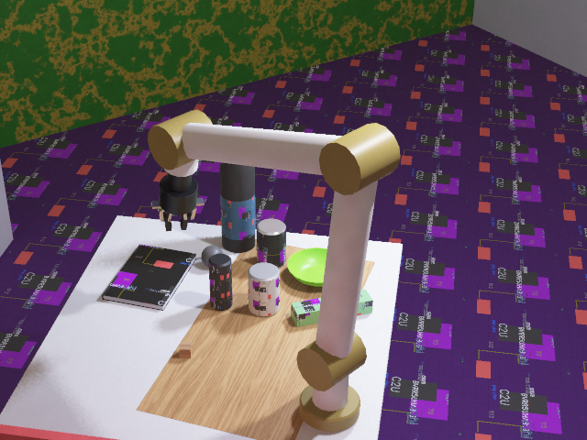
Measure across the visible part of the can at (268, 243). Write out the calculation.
True span ≈ 7.1 cm
Edge pixels: (257, 243), (285, 243)
Span in pixels = 285 − 257 = 28 px
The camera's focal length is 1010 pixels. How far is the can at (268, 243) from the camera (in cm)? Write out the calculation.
Distance = focal length × true span ÷ span in pixels = 1010 × 7.1 ÷ 28 = 256.1 cm
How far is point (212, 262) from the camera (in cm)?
233.1
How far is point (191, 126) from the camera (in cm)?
202.7
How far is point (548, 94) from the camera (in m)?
5.481
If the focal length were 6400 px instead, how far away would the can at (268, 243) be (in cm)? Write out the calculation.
Distance = focal length × true span ÷ span in pixels = 6400 × 7.1 ÷ 28 = 1622.9 cm
